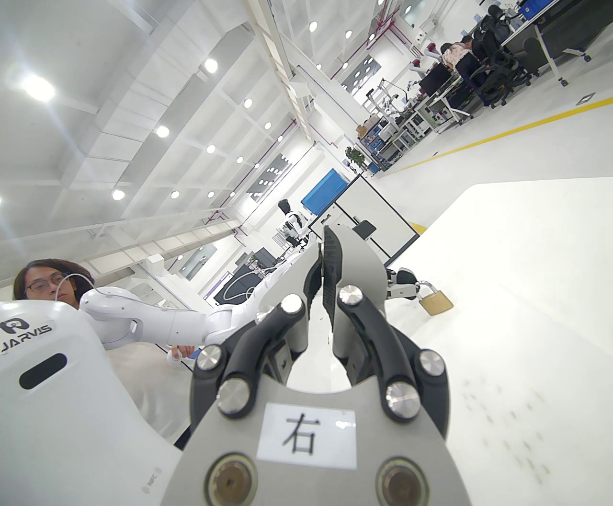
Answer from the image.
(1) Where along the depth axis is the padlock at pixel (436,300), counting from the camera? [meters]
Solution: Approximately 0.373 m
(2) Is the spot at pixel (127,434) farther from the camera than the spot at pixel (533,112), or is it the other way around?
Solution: The spot at pixel (533,112)
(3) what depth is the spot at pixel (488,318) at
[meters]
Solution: Approximately 0.293 m
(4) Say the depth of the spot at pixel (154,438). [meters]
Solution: Approximately 0.367 m
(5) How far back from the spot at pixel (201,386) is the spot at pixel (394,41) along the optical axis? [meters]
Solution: Approximately 5.171 m
